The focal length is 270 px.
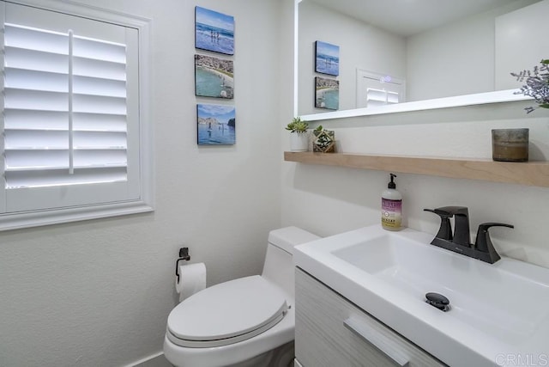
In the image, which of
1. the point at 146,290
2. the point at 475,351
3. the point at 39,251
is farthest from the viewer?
the point at 146,290

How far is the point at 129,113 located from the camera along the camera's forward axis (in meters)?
1.30

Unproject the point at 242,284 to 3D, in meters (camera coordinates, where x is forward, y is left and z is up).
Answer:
(1.40, 0.16, -0.52)

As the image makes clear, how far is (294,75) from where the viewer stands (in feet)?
5.41

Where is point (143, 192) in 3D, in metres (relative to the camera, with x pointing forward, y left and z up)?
(1.37, 0.65, -0.04)

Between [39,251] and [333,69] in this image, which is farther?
[333,69]

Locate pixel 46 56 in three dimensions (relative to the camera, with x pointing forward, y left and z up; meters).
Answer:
(1.12, 0.93, 0.52)

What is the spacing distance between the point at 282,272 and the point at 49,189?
113 centimetres

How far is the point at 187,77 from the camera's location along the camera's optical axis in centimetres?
145

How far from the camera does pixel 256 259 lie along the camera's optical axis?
1.77 metres

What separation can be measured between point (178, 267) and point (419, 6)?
5.32 ft

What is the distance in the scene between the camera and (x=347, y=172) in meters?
1.32

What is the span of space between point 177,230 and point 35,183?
63cm

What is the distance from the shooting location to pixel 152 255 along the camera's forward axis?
1.41 meters

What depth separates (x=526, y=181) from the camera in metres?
0.69

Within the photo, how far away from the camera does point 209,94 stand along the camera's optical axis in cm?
150

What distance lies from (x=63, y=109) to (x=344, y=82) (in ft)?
4.21

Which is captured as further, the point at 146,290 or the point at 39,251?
the point at 146,290

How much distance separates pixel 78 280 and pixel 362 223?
1321 millimetres

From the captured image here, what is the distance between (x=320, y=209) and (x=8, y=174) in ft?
4.55

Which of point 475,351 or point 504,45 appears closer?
point 475,351

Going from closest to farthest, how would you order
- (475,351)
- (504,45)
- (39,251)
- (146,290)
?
1. (475,351)
2. (504,45)
3. (39,251)
4. (146,290)

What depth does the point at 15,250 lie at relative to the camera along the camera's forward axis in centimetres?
112
